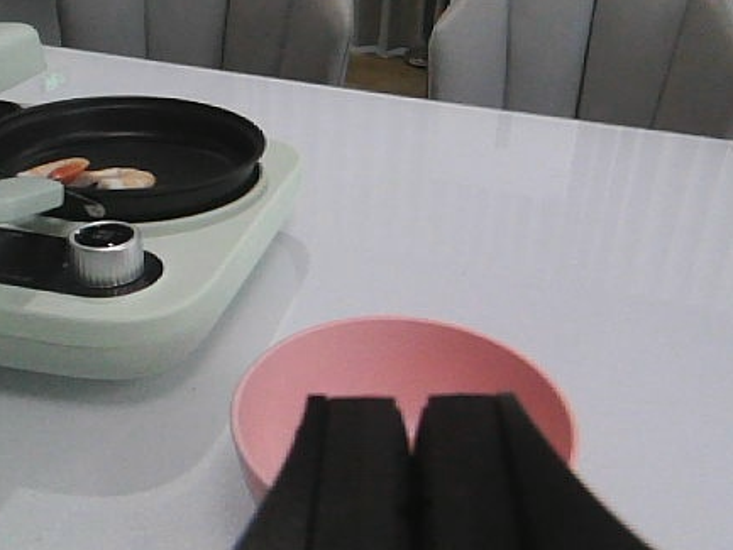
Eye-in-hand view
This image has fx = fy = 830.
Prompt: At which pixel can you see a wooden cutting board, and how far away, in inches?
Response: This photo doesn't show any wooden cutting board.

Prompt: Find a pink bowl and give the pixel.
Response: column 402, row 381

Prompt: Which is at less depth: point column 229, row 542 or point column 400, row 249? Answer in a sentence.
Response: Of the two, point column 229, row 542 and point column 400, row 249, the one nearest the camera is point column 229, row 542.

Prompt: Is a shrimp visible?
Response: yes

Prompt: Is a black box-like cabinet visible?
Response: no

